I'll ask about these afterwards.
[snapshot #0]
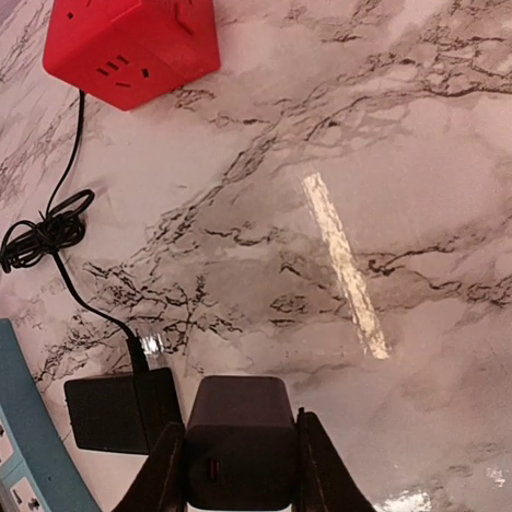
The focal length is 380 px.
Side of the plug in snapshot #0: left.
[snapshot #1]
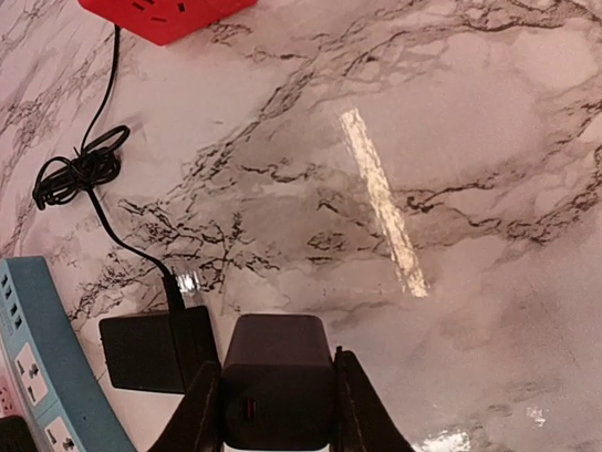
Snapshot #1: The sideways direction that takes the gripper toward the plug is left.
